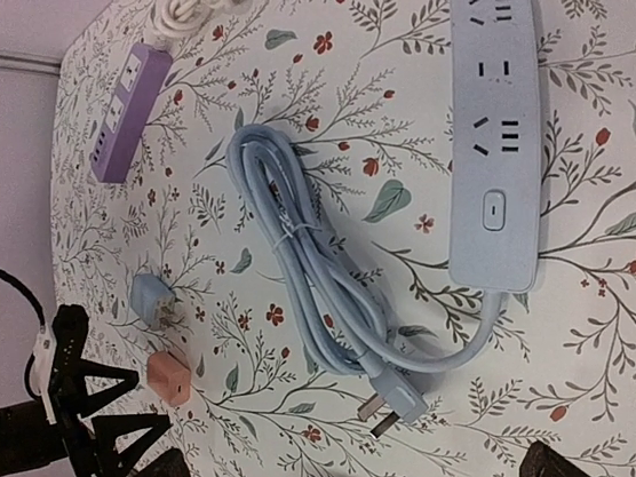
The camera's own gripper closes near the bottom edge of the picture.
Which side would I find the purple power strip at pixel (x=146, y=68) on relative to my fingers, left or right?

left

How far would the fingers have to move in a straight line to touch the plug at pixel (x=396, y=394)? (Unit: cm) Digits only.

11.4

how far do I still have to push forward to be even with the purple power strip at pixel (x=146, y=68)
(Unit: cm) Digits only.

30.8

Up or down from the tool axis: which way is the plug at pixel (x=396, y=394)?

down

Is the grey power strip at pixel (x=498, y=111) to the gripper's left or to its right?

right

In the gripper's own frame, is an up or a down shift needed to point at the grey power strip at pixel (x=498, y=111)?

up

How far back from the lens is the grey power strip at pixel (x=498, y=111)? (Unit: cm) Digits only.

16.6

